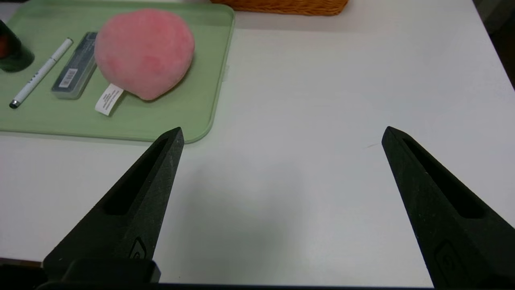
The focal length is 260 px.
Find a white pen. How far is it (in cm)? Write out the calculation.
Pixel: (47, 67)
Edge pixels: (11, 107), (70, 39)
Size in pixels = √((70 - 11)² + (107 - 39)²) = 90 px
Actual size ≈ 13.7 cm
Distance from the camera = focal length × actual size / size in pixels = 260 × 13.7 / 90 = 39.6 cm
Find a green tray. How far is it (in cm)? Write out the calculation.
Pixel: (49, 20)
Edge pixels: (29, 66), (223, 74)
Size in pixels = √((223 - 29)² + (74 - 66)²) = 194 px
Actual size ≈ 30.0 cm
Distance from the camera = focal length × actual size / size in pixels = 260 × 30.0 / 194 = 40.2 cm
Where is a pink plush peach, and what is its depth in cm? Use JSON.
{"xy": [145, 41], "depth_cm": 30.3}
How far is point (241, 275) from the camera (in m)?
0.253
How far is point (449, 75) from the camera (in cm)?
36.6
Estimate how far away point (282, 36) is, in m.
0.414
